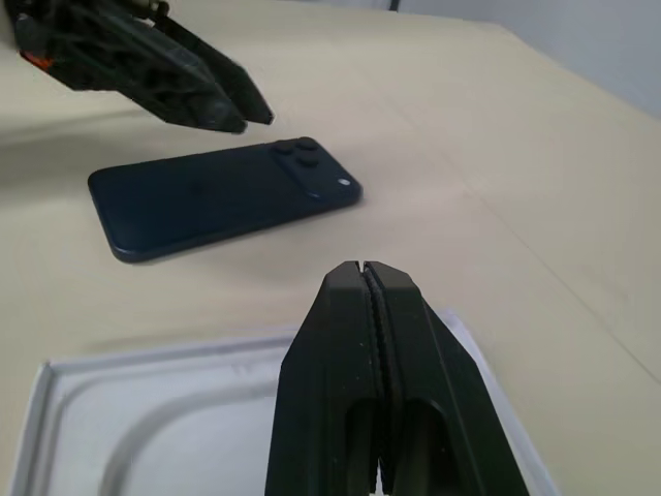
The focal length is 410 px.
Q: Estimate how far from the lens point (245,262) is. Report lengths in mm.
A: 217 mm.
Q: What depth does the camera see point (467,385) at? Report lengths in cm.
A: 6.2 cm.
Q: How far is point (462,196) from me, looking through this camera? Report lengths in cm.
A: 28.9 cm.
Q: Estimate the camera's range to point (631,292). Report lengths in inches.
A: 9.5 in.
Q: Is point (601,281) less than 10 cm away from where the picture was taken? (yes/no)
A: No.
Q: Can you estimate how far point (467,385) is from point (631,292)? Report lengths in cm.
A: 24.2 cm.
